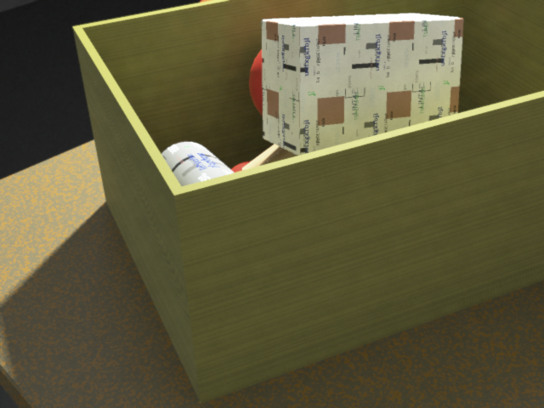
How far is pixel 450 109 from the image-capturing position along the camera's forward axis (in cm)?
54.5

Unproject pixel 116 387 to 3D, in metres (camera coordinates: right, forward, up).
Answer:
(-0.106, 0.527, -0.126)

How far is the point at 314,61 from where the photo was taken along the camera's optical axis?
492mm

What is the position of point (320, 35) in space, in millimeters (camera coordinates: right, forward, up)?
(31, 489, 107)

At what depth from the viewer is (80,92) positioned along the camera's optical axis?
250.0 centimetres

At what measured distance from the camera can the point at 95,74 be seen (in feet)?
1.844

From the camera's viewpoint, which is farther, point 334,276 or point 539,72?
point 539,72

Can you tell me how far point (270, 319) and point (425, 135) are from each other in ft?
0.500

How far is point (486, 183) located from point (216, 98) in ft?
0.901

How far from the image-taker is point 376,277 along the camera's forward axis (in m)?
0.518

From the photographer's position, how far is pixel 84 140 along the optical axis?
2.248m

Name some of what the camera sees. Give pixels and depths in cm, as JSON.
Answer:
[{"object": "box", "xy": [356, 76], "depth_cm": 50.8}]

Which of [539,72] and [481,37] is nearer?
[539,72]

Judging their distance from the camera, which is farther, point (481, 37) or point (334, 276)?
point (481, 37)

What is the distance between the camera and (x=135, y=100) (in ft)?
2.163

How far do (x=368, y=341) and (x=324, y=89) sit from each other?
7.24 inches

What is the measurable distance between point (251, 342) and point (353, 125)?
16.0 cm

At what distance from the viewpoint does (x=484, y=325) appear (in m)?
0.565
